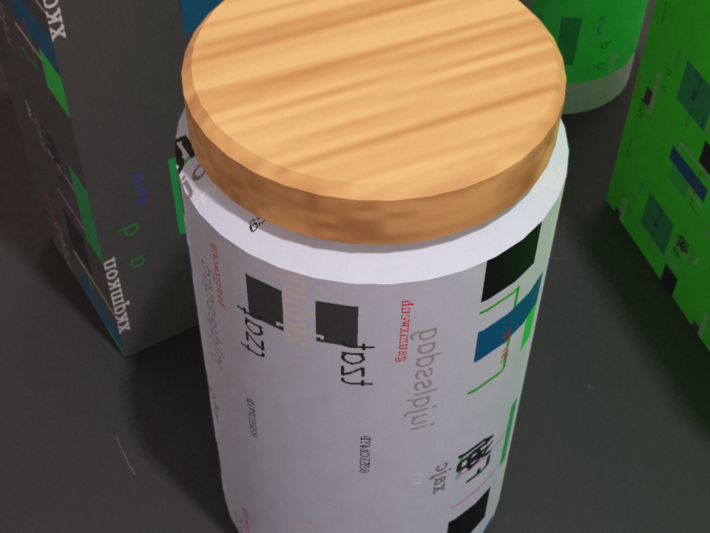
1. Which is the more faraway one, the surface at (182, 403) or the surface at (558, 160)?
the surface at (182, 403)
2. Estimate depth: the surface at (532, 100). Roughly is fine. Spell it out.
twenty-one centimetres
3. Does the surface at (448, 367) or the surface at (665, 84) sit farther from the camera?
the surface at (665, 84)
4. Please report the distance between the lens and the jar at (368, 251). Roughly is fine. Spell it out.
twenty centimetres
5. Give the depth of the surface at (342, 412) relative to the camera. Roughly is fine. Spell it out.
twenty-three centimetres
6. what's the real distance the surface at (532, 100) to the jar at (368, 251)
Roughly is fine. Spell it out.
four centimetres
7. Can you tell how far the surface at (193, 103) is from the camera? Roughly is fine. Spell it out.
twenty-one centimetres
